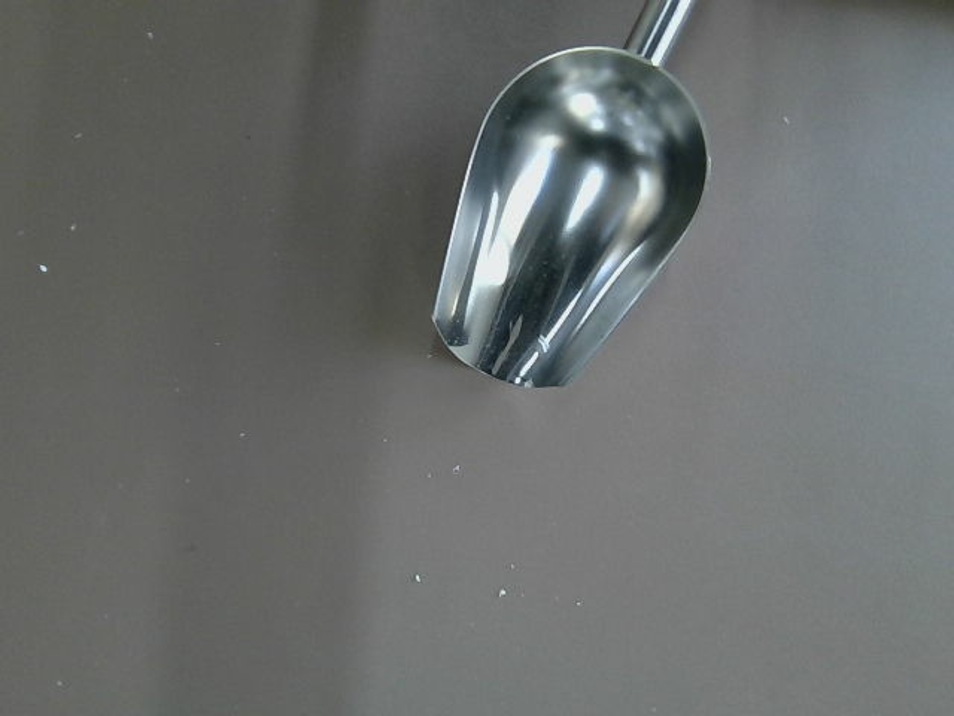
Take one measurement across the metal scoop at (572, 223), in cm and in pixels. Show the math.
Actual size ≈ 14.6 cm
Opposite edges: (528, 387), (620, 50)
Size in pixels = √((620 − 528)² + (387 − 50)²) = 349 px
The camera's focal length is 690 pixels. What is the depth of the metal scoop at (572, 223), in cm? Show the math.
Distance from the camera = focal length × actual size ÷ size in pixels = 690 × 14.6 ÷ 349 = 28.9 cm
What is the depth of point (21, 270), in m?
0.318
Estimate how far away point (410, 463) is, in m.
0.326
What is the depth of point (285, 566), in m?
0.325
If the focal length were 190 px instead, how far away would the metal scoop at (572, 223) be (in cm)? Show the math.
Distance from the camera = focal length × actual size ÷ size in pixels = 190 × 14.6 ÷ 349 = 7.9 cm
